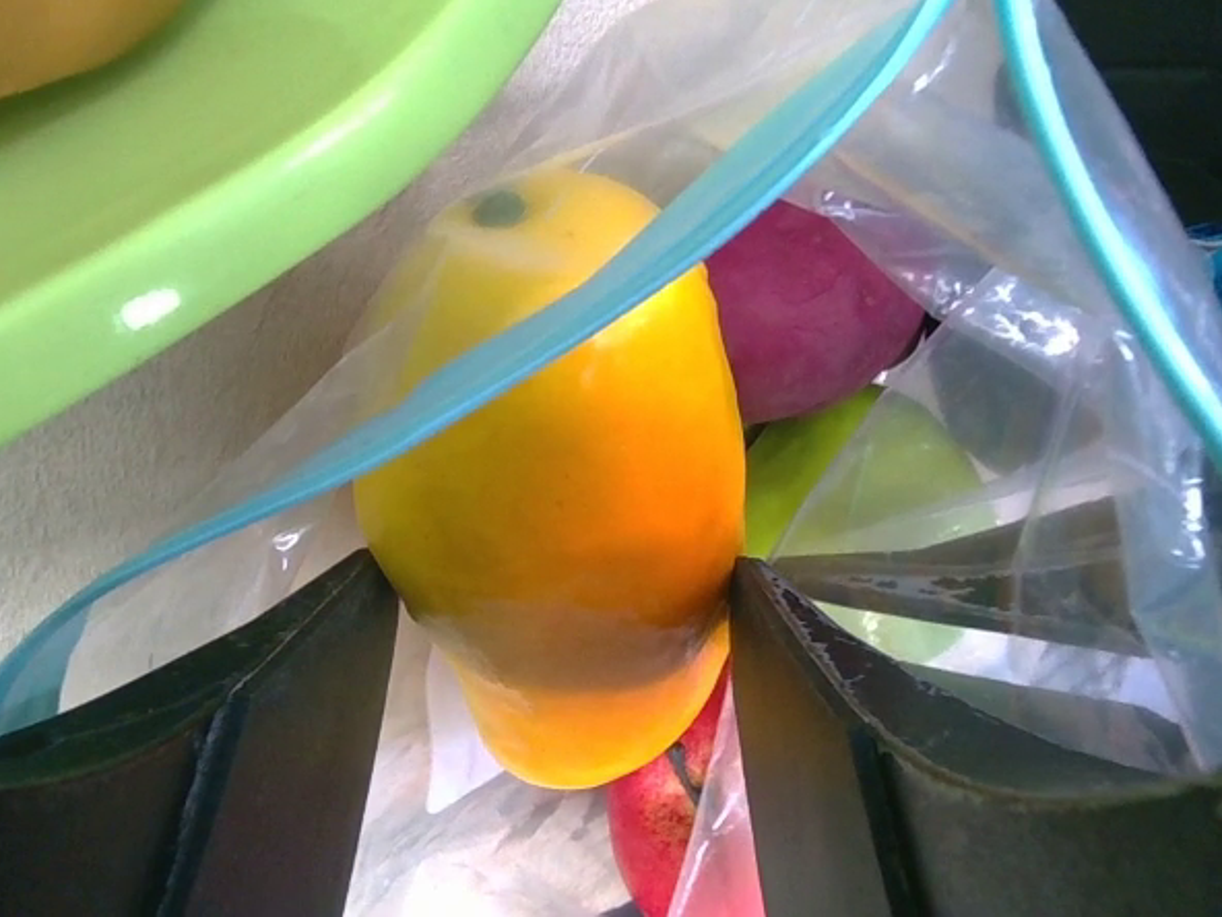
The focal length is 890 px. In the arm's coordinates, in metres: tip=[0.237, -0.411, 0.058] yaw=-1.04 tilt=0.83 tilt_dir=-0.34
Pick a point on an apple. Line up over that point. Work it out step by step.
Apple: pixel (822, 323)
Spot straight below the gripper: (562, 572)
Gap right in the picture: about 0.062 m
Gap up in the picture: about 0.034 m
Picture right, in the arm's axes = (cos(yaw), sin(yaw)) = (cos(-1.04), sin(-1.04)) = (0.506, -0.862)
Picture up, in the arm's axes = (-sin(yaw), cos(yaw)) = (0.862, 0.506)
Move = gap right * picture right + gap up * picture up = 0.062 * (0.506, -0.862) + 0.034 * (0.862, 0.506) = (0.061, -0.036) m
Goal = tip + move = (0.237, -0.411) + (0.061, -0.036) = (0.298, -0.447) m
Distance to move = sqrt(0.061^2 + (-0.036)^2) = 0.071 m
Lined up before the move (within 0.02 m)? 0.071 >= 0.02, so no
